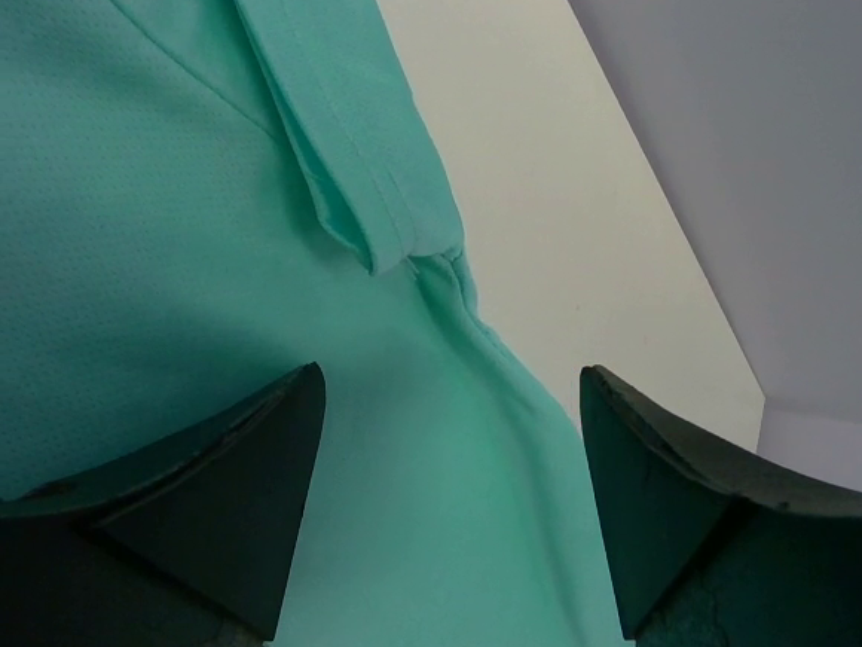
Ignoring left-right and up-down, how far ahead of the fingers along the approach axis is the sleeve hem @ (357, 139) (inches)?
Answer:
Approximately 2.1in.
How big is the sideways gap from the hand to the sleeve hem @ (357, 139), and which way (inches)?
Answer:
Probably 1.0in to the left.
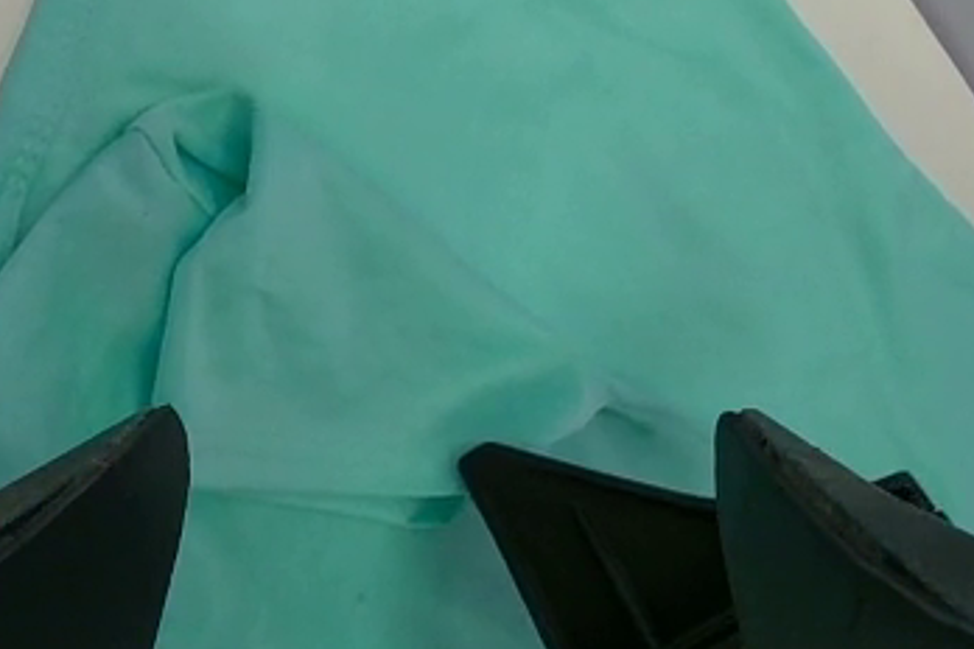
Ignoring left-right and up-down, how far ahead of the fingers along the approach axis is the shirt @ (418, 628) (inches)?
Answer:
Approximately 2.1in.
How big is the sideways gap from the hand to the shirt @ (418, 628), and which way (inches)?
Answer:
Probably 0.7in to the left.
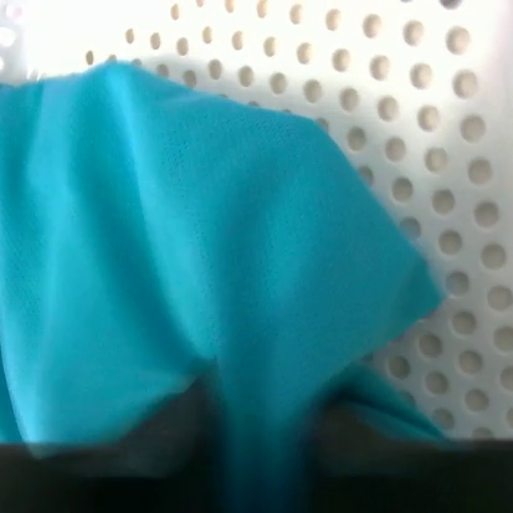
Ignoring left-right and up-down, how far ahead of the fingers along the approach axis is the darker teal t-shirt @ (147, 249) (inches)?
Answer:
Approximately 0.8in.
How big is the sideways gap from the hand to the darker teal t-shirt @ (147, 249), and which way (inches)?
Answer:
Probably 1.1in to the left.
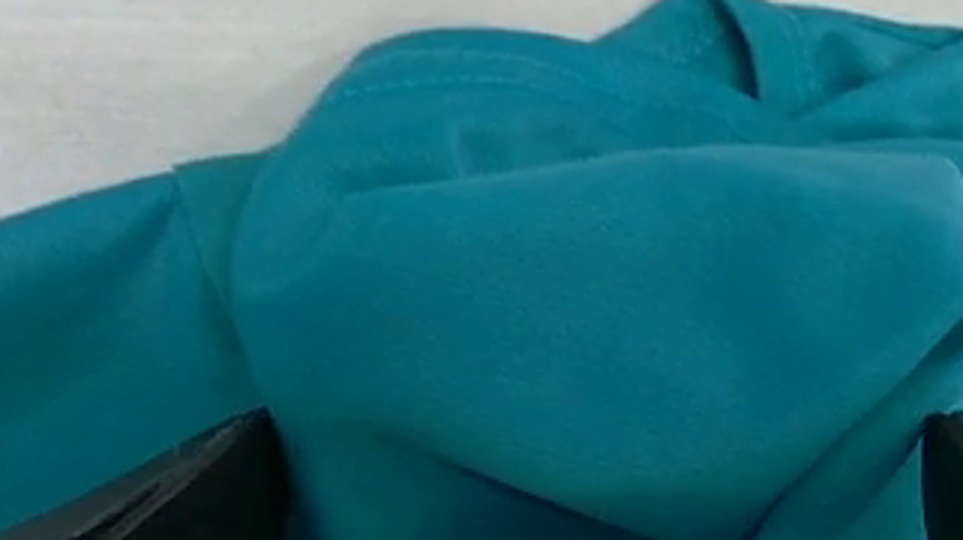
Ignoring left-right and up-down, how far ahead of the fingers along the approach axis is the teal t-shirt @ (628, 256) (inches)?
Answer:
Approximately 0.7in.
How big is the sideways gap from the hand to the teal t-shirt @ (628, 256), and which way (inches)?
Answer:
Probably 0.1in to the right.
